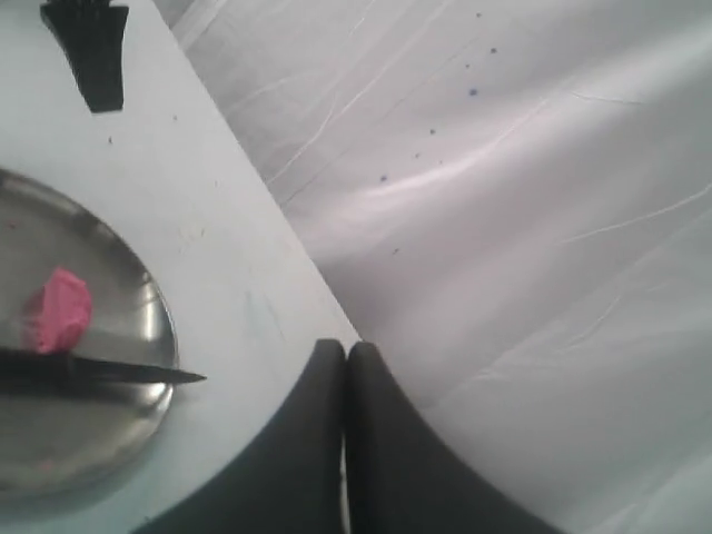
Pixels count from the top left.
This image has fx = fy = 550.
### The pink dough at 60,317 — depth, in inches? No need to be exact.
16 in

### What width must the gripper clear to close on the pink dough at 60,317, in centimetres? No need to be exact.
4 cm

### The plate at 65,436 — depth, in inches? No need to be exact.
15 in

